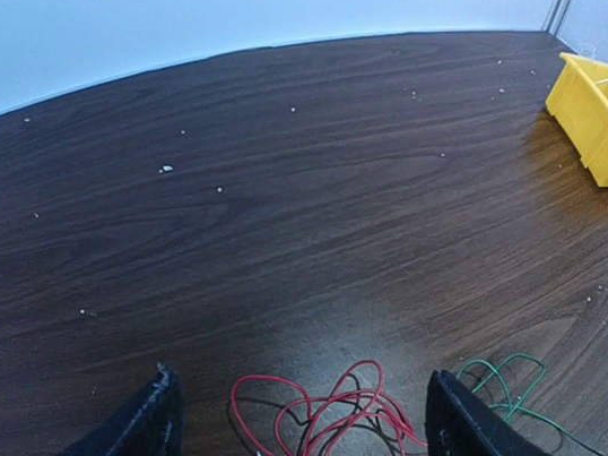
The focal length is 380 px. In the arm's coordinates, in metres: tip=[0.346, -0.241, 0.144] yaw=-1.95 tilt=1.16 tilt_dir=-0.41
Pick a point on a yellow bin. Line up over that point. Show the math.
Yellow bin: pixel (599, 100)
Where the gripper would land: (289, 438)
Offset right in the picture ≈ 0.322 m
Offset up in the picture ≈ 0.267 m
Picture right, in the arm's axes = (cos(yaw), sin(yaw)) = (cos(-1.95), sin(-1.95)) = (-0.370, -0.929)
Picture up, in the arm's axes = (-sin(yaw), cos(yaw)) = (0.929, -0.370)
Move = offset right · picture right + offset up · picture up = 0.322 · (-0.370, -0.929) + 0.267 · (0.929, -0.370) = (0.129, -0.398) m
Target = tip + move = (0.346, -0.241) + (0.129, -0.398) = (0.475, -0.639) m
Distance to move = √(0.129² + (-0.398)²) = 0.418 m
Lined up before the move (within 0.02 m)? 0.418 ≥ 0.02, so no
